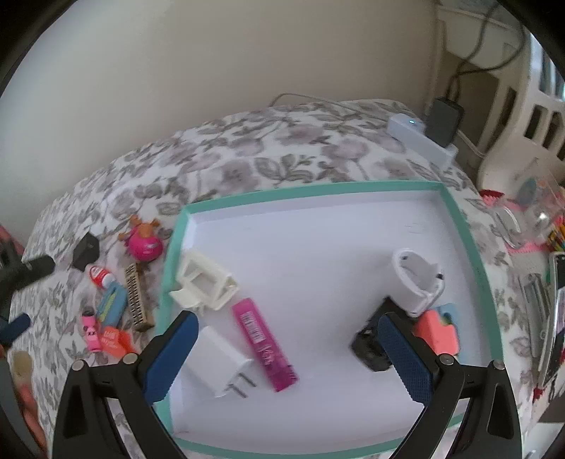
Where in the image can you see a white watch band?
[416,282]

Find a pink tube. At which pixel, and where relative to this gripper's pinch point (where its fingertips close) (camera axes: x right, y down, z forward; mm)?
(262, 344), offset (-19, 37, 26)

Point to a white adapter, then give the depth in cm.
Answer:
(216, 361), 13.8 cm

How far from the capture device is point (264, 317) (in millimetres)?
177

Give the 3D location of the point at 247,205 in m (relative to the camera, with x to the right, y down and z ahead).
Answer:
(-0.040, -0.045, 0.221)

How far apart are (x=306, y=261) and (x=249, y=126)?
27.6cm

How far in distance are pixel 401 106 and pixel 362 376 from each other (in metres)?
0.48

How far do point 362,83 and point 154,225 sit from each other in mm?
479

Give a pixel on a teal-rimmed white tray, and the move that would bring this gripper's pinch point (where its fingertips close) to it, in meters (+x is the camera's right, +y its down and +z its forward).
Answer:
(462, 225), offset (0.180, -0.060, 0.039)

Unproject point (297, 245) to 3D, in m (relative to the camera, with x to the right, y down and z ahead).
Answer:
(0.011, -0.003, 0.207)

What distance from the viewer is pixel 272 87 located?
1.163 feet

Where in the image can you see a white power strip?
(420, 139)

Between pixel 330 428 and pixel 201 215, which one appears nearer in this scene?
pixel 330 428

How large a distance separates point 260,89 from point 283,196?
1.027 ft

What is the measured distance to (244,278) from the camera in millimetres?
197

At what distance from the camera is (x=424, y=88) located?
13.08 inches

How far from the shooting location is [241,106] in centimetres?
38.4

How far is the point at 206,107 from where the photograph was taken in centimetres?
37.2

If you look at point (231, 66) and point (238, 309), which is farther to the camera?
point (231, 66)

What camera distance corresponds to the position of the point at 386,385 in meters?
0.14

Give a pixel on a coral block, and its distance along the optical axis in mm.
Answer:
(436, 334), 130 mm

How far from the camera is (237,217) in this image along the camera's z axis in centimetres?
23.2

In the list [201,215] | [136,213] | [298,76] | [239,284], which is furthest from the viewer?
[298,76]
